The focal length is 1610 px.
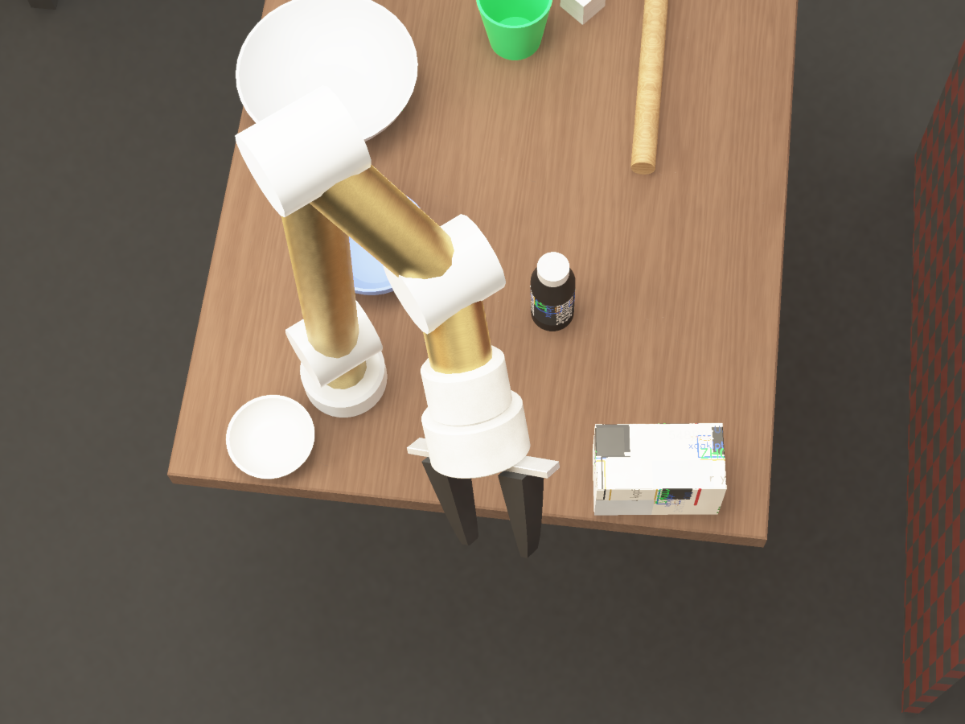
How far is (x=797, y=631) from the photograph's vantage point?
7.021ft

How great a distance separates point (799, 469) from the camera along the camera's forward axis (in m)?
2.226

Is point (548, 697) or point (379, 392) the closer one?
point (379, 392)

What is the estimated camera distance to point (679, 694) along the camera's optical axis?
211.3 centimetres

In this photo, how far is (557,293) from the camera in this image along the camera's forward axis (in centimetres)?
151.4

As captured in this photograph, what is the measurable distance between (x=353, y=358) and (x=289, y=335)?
0.207ft

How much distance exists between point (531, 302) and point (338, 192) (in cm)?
51.7

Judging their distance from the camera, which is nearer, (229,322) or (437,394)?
(437,394)

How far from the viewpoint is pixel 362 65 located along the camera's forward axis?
5.594 ft

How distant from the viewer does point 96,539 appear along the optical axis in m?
2.220

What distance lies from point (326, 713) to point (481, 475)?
1011 mm

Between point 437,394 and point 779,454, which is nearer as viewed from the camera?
point 437,394

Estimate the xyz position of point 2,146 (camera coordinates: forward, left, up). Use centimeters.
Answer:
(246.5, 73.5, 33.1)

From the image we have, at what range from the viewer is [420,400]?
1563 millimetres

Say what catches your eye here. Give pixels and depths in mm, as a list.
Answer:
- box [659, 469]: 1447 mm
- cup [515, 36]: 1651 mm

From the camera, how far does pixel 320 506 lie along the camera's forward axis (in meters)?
2.228

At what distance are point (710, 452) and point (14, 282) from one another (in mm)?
1302

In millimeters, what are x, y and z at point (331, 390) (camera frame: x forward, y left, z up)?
(1533, 144, -27)
